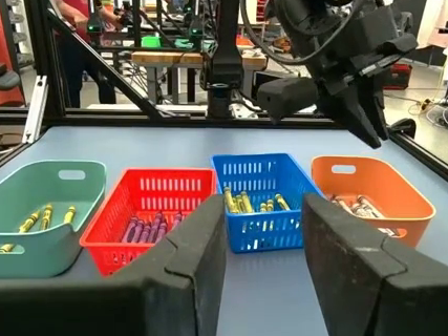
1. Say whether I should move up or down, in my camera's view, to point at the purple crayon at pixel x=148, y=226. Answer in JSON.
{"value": "down"}
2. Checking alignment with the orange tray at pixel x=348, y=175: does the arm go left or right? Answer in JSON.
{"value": "right"}
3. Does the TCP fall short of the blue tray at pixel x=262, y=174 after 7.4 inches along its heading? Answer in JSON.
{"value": true}
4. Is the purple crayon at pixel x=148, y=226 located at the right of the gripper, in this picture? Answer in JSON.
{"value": false}
